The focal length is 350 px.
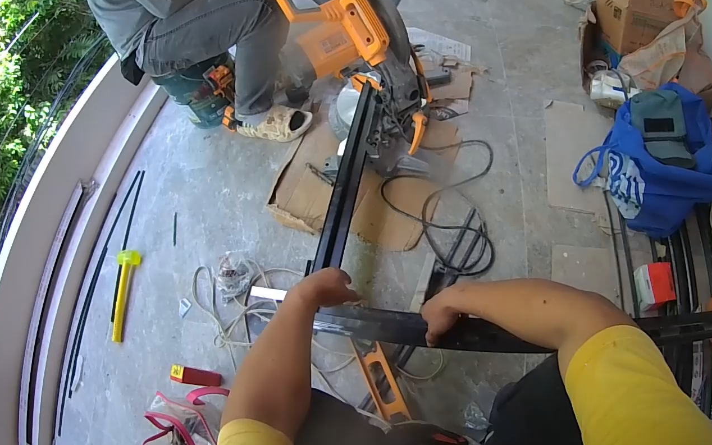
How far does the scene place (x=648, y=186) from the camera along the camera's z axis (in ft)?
1.917

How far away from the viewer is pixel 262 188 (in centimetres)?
99.2

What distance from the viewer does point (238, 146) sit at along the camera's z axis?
1.091 m

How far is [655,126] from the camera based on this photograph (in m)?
0.587

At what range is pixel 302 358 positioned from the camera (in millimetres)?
409

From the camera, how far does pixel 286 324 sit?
0.430 meters

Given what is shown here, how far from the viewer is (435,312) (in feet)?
1.744

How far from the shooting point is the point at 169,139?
1.204 m

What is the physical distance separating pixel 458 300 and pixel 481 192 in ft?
1.385

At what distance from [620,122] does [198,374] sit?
3.669 feet

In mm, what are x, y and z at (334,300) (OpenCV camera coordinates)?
(-35, 127, 552)

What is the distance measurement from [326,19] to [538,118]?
2.225ft

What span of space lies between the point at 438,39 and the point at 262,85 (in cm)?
68.6

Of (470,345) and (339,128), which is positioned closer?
(470,345)

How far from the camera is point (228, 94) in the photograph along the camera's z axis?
103.0cm

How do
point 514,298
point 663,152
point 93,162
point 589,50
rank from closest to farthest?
1. point 514,298
2. point 663,152
3. point 589,50
4. point 93,162

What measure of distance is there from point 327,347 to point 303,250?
25.8cm

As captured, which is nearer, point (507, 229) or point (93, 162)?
point (507, 229)

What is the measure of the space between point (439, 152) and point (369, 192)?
8.55 inches

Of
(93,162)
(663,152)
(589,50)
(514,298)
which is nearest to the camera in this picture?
(514,298)

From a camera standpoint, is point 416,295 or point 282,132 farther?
point 282,132

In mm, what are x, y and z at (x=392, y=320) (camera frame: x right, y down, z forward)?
(66, 182, 618)

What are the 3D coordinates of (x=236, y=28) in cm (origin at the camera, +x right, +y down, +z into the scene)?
(-30.1, -47.3, 71.6)
